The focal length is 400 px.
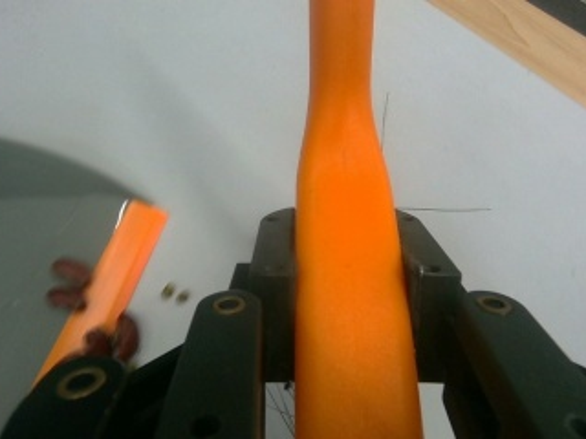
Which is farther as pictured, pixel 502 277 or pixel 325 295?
pixel 502 277

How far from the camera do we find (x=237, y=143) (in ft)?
0.671

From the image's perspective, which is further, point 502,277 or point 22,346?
point 502,277

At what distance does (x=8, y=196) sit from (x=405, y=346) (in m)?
0.190

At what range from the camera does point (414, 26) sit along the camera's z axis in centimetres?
25.6

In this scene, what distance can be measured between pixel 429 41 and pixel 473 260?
0.493 ft

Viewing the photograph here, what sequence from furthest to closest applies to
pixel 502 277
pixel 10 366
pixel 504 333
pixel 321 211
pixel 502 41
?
pixel 502 41
pixel 502 277
pixel 10 366
pixel 321 211
pixel 504 333

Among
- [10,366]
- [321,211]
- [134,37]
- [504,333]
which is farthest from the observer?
[134,37]

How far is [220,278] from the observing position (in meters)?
0.170

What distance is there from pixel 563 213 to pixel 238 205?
0.160 m

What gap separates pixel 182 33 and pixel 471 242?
0.665 ft

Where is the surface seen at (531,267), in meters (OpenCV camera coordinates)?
(0.109, 0.022, 0.179)

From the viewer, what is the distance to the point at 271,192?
0.192 m

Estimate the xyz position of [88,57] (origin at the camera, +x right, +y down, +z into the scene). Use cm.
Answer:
(-11.6, -9.3, 22.8)

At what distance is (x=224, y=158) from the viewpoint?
0.655ft

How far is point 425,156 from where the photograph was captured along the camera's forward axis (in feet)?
0.679

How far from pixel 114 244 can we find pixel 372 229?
0.128m

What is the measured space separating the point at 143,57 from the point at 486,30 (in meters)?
0.239

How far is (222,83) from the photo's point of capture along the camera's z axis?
0.224m

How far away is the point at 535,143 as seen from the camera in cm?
21.5

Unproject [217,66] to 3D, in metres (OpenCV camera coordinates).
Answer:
(-0.044, -0.088, 0.230)

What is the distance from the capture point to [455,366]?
7.3 cm

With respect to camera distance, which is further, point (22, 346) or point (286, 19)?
point (286, 19)
